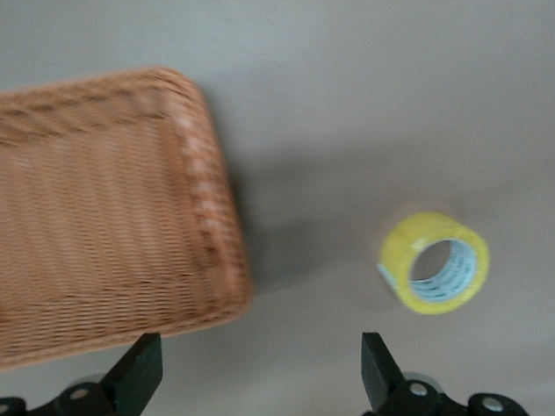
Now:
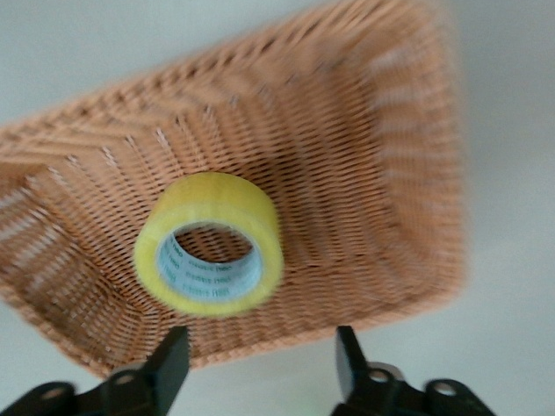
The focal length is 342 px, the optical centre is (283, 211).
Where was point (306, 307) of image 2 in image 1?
[127, 314]
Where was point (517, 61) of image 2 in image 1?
[291, 134]
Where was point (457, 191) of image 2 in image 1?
[227, 213]
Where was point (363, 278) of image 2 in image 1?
[182, 293]
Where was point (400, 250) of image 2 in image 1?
[216, 272]
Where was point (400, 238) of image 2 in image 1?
[217, 261]
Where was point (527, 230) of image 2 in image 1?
[326, 268]
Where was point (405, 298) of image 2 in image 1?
[207, 309]
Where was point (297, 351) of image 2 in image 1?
hidden
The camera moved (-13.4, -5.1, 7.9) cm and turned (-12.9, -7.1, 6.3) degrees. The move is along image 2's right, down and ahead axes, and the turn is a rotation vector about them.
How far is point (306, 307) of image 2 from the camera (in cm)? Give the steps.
Match in image 1: (127, 314)
Lens distortion: small
With the camera's turn undone = (127, 314) rotated by (12.9, 7.1, -6.3) degrees = (188, 244)
Shift in x = 188 - 306 = -118 px
Pixels from centre = 188 - 283 = -95 px
Depth = (focal length * move right - pixels from centre * move ahead) / shift = (342 * (-13.4) - (-95) * 7.9) / (-118) = (-4582.8 - (-750.5)) / (-118) = -3832.3 / (-118) = 32.5 cm
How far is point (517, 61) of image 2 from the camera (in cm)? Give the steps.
Match in image 1: (291, 134)
Lens distortion: small
With the camera's turn undone = (291, 134) rotated by (12.9, 7.1, -6.3) degrees = (322, 43)
Shift in x = 322 - 517 = -195 px
Pixels from centre = 322 - 283 = 39 px
Depth = (focal length * move right - pixels from centre * move ahead) / shift = (342 * (-13.4) - 39 * 7.9) / (-195) = (-4582.8 - 308.1) / (-195) = -4890.9 / (-195) = 25.1 cm
